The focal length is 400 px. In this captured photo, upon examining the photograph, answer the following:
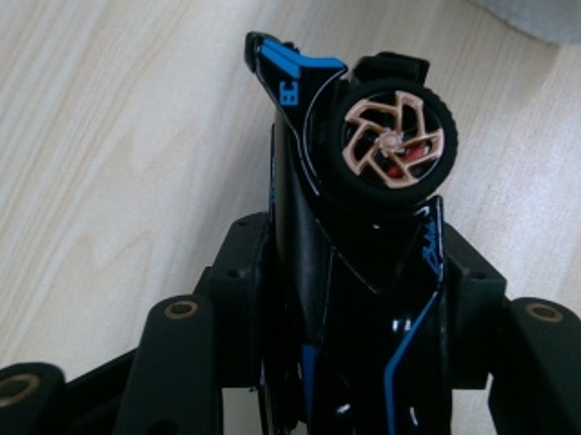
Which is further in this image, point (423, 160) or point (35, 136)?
point (35, 136)

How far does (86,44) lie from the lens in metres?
0.15

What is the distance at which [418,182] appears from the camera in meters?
0.07

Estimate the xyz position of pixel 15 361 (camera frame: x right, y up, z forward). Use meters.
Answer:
(-0.097, -0.051, 0.141)

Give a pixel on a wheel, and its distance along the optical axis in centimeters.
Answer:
(389, 147), 6.8 centimeters

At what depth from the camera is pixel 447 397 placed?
0.218 ft

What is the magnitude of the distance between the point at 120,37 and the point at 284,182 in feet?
0.38

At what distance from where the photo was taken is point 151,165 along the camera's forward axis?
0.467 ft

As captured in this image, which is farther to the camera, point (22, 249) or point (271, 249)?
point (22, 249)

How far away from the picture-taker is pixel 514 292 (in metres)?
0.12

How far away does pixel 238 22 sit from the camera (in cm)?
14.4

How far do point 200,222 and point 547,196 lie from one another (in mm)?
112

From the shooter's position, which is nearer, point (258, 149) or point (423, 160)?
point (423, 160)

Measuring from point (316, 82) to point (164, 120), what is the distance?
0.282ft

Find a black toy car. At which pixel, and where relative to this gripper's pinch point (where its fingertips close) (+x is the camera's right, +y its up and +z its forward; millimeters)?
(354, 238), offset (-2, 4, -41)

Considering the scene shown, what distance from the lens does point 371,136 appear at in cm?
7.0

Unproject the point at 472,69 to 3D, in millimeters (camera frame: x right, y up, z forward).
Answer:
(60, 49, 128)

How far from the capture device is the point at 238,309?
0.07 m
